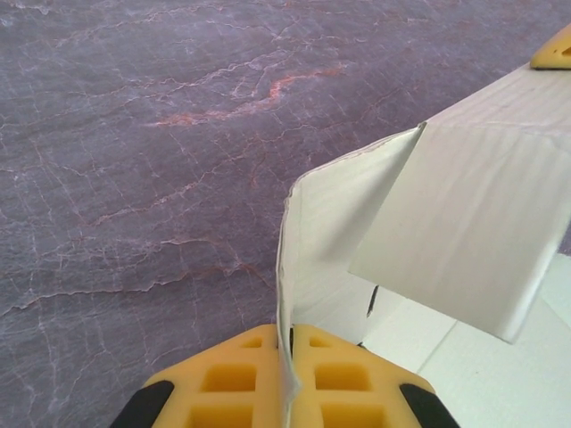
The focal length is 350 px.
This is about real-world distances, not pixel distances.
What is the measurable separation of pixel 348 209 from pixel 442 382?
0.15 metres

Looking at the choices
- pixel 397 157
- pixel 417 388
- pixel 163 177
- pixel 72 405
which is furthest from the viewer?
pixel 163 177

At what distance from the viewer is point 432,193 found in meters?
0.09

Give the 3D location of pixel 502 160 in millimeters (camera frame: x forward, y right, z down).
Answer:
(84, 54, -13)

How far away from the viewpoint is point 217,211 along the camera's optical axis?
0.20m

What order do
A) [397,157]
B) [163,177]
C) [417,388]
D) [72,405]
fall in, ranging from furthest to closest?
[163,177] → [72,405] → [397,157] → [417,388]

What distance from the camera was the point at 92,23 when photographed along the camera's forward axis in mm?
240

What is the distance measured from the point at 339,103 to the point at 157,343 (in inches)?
8.33

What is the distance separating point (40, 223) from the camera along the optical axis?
0.17m

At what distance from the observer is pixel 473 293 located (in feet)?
0.26

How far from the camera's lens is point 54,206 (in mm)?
173

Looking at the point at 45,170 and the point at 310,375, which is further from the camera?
the point at 45,170

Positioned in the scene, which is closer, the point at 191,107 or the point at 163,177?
the point at 163,177

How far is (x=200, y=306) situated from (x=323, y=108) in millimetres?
173

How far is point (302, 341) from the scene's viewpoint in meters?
0.08

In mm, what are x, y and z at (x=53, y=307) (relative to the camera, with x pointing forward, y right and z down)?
(152, -99, 40)

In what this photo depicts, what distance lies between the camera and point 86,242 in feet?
0.55

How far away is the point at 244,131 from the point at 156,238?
3.70 inches

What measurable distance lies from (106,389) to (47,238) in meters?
0.07

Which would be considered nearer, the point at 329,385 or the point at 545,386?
the point at 329,385

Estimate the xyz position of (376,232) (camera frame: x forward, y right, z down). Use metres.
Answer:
(0.096, 0.026, 0.005)

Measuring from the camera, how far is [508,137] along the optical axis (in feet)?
0.28

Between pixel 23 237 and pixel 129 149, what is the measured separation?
0.231 ft
